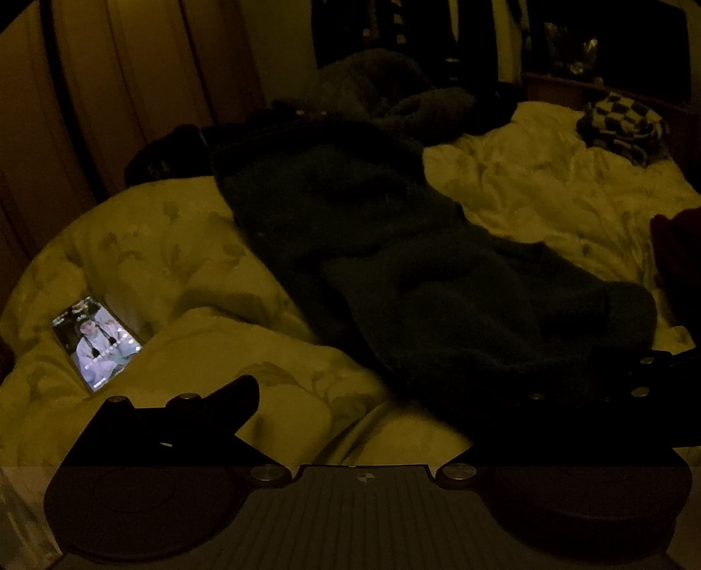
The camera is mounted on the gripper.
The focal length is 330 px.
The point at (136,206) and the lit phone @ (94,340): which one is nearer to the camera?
The lit phone @ (94,340).
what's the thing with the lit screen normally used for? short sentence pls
It's a phone, used for calls, messages and watching videos.
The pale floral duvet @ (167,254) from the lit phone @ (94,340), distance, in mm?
116 millimetres.
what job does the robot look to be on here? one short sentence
It looks like it's sorting or folding clothes on a bed.
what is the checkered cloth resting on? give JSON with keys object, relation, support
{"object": "checkered cloth", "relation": "on", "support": "duvet"}
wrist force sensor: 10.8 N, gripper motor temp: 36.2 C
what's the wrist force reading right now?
10.8 N
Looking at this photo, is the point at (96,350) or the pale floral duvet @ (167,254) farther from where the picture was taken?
The pale floral duvet @ (167,254).
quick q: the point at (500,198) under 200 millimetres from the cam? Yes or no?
No.
